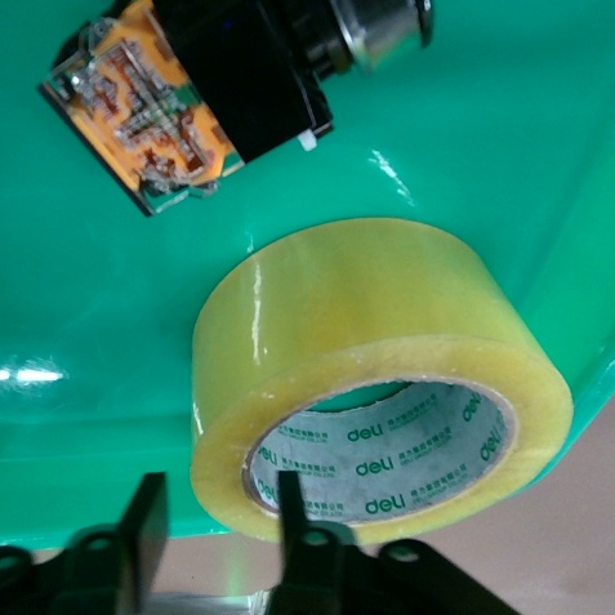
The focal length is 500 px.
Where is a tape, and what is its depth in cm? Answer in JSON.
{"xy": [346, 308], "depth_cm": 12.2}
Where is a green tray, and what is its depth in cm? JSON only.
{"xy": [16, 311], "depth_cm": 15.7}
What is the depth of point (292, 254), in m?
0.141
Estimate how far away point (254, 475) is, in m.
0.154
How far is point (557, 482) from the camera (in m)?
0.278
